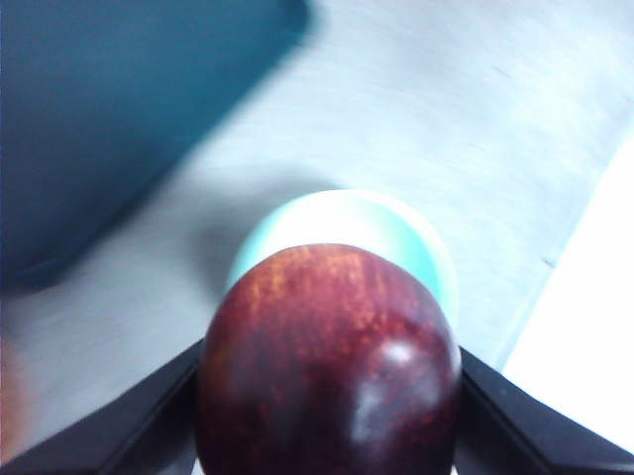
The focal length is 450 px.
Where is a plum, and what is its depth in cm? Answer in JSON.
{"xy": [327, 361], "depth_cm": 8.2}
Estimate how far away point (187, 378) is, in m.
0.10
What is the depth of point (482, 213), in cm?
33.8
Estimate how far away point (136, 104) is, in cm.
27.8
